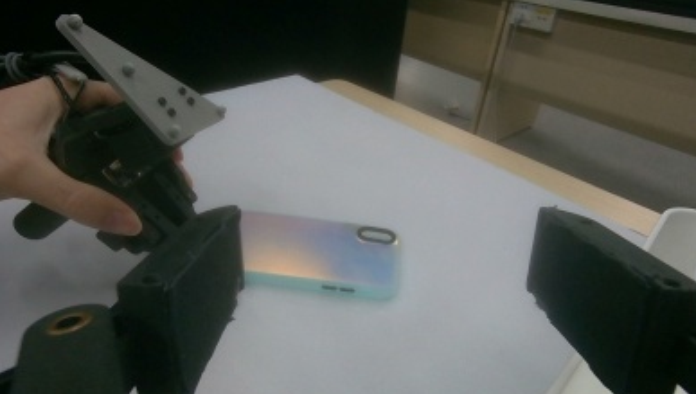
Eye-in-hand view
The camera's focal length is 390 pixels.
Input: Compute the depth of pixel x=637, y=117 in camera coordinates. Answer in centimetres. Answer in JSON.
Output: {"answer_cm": 139.0}
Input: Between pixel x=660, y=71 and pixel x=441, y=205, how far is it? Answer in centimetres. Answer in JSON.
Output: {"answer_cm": 138.0}
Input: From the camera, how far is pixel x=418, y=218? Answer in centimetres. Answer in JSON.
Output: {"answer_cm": 36.8}
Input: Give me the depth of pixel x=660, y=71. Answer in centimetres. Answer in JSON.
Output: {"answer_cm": 129.2}
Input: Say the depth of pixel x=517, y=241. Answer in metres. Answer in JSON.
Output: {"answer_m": 0.346}
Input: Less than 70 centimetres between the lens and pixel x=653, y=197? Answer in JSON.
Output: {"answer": false}
